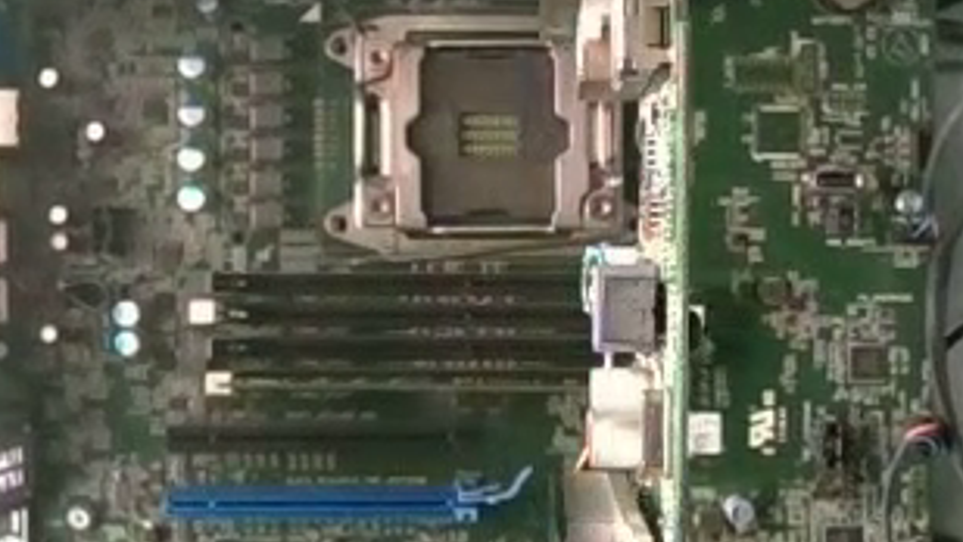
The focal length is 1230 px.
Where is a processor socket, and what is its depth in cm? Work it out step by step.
Position in the image: (484, 147)
Edges: (356, 135), (618, 135)
Size in the image = 618 - 356 = 262 px
True size ~ 8.2 cm
Depth = focal length * true size / size in the image = 1230 * 8.2 / 262 = 38.5 cm
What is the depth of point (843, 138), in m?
0.393
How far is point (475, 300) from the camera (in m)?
0.387
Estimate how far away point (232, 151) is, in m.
0.385
